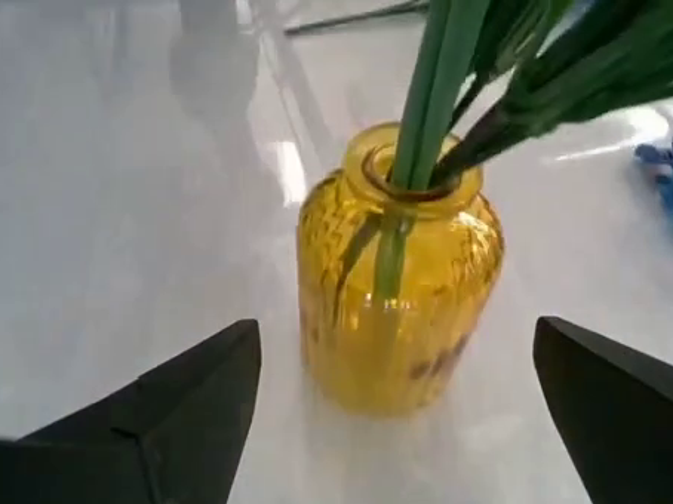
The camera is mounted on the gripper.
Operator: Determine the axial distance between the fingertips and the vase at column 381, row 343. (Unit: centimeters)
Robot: 3 centimeters.
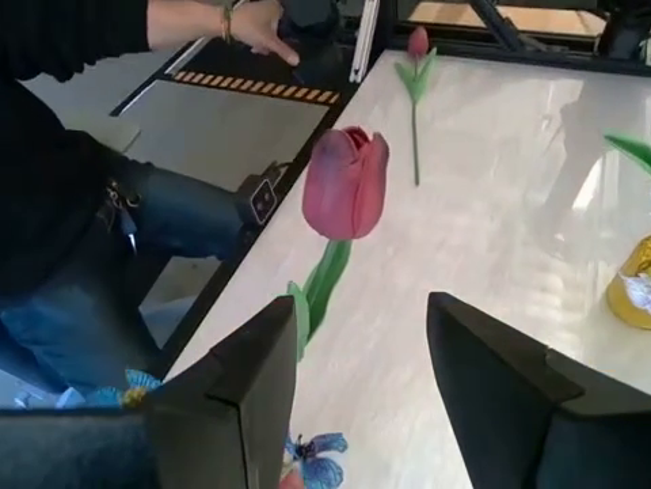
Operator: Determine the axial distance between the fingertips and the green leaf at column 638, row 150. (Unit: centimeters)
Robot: 14 centimeters.
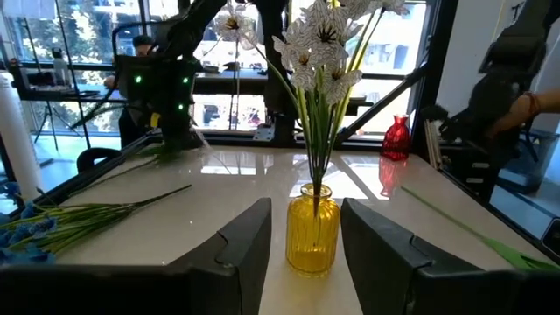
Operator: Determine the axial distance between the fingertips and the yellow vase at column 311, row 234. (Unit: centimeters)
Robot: 18 centimeters.
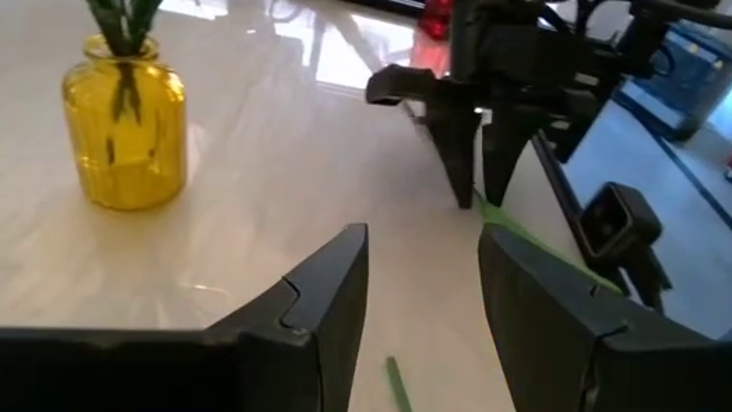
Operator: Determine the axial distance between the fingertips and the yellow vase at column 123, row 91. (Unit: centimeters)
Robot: 14 centimeters.
